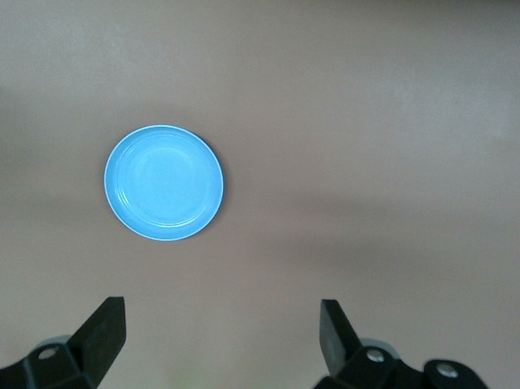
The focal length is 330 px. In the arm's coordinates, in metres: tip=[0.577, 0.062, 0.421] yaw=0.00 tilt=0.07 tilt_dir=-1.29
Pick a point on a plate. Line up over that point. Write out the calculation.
Plate: at (164, 182)
Where the gripper would land: (233, 174)
Gap right in the picture ≈ -0.119 m
Gap up in the picture ≈ -0.011 m
Picture right, in the arm's axes = (cos(yaw), sin(yaw)) = (cos(0.00), sin(0.00)) = (1.000, 0.000)
Picture up, in the arm's axes = (-sin(yaw), cos(yaw)) = (0.000, 1.000)
Move = gap right × picture right + gap up × picture up = -0.119 × (1.000, 0.000) + (-0.011) × (0.000, 1.000) = (-0.119, -0.011) m
New position = tip + move = (0.577, 0.062) + (-0.119, -0.011) = (0.458, 0.051) m
Length of the move = √((-0.119)² + (-0.011)²) = 0.120 m
Lined up before moving (within 0.02 m)? 0.120 ≥ 0.02, so no
